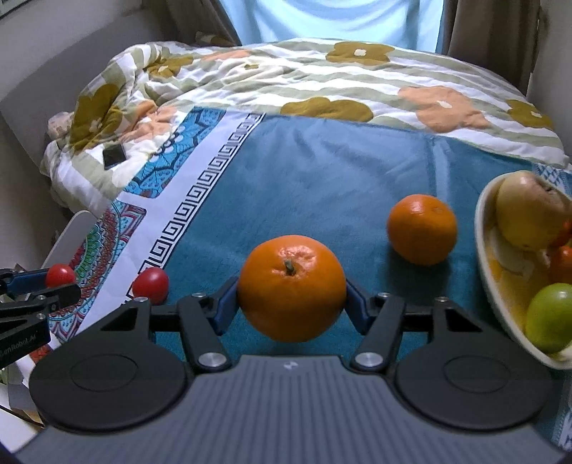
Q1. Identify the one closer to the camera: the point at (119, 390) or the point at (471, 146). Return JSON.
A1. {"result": "point at (119, 390)"}

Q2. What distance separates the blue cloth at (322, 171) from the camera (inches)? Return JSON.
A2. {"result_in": 11.2}

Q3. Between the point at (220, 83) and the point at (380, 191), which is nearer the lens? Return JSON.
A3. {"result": "point at (380, 191)"}

